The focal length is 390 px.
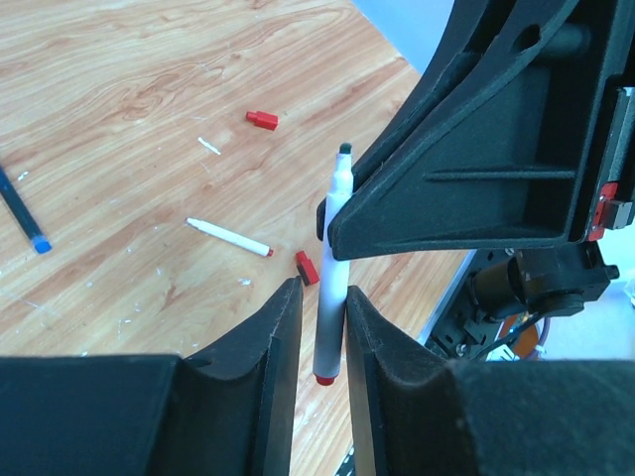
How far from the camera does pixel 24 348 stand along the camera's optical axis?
263 millimetres

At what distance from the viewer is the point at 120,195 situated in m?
0.331

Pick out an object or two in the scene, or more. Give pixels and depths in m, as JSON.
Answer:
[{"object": "white pen", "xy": [228, 238], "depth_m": 0.354}, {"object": "blue-tipped pen", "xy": [22, 213], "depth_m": 0.286}]

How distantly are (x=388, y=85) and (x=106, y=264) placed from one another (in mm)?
443

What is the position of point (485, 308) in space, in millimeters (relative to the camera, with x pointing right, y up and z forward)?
(186, -77, 444)

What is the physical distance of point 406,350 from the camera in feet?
0.271

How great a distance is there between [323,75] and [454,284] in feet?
1.032

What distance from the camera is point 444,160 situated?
0.386ft

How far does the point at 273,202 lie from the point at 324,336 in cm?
28.0

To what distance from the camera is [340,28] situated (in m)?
0.562

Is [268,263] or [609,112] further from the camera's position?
[268,263]

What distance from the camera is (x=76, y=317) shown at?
28.3 cm

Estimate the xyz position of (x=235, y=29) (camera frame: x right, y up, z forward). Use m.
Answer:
(-0.107, 0.258, 0.467)

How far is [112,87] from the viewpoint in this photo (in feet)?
1.198

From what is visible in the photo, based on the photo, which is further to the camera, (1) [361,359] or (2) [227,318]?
(2) [227,318]

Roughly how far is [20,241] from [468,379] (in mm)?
347

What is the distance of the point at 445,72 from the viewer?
0.126 m

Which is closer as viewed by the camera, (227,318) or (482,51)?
(482,51)
